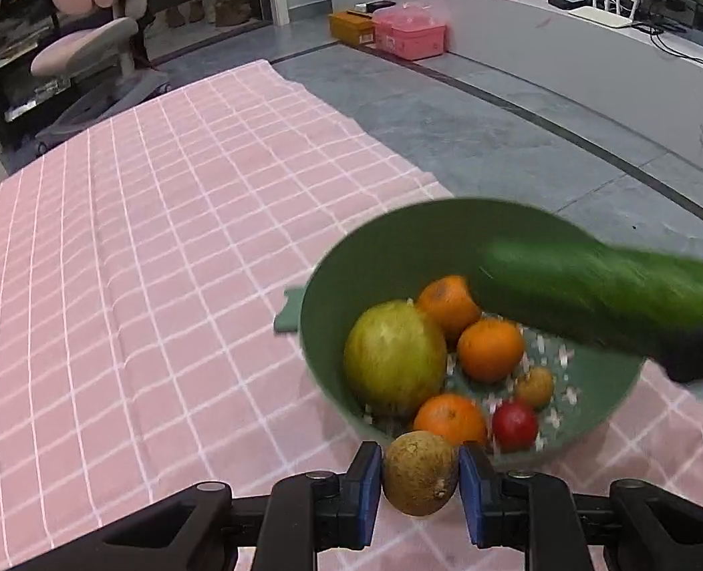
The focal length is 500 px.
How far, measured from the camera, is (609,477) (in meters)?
0.260

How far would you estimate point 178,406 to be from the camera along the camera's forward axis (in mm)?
346

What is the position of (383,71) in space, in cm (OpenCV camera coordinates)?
(10.1, -85.1, 185.4)

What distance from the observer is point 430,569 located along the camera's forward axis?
0.793 ft

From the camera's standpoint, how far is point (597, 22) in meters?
1.284

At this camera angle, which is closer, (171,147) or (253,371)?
(253,371)

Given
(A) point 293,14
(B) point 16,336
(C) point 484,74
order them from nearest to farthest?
1. (B) point 16,336
2. (C) point 484,74
3. (A) point 293,14

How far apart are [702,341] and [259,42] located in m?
2.754

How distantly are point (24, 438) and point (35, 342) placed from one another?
11.2 centimetres

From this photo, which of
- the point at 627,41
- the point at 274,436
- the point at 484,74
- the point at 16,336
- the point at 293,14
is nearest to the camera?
the point at 274,436

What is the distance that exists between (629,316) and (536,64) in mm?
1745

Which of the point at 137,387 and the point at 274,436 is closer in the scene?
the point at 274,436

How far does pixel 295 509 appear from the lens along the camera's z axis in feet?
0.294

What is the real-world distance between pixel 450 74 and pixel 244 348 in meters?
1.688

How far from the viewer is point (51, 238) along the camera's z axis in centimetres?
55.1

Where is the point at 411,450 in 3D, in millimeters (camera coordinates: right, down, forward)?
(16, 47, 136)

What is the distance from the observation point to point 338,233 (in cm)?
46.1

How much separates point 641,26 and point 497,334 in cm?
153.5

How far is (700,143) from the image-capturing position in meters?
1.151

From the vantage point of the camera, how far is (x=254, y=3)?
283.6 cm

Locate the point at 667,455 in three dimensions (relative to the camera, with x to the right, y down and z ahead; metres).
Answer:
(0.202, 0.107, 0.261)

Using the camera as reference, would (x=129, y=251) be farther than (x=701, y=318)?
Yes

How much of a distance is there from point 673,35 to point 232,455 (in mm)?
1712
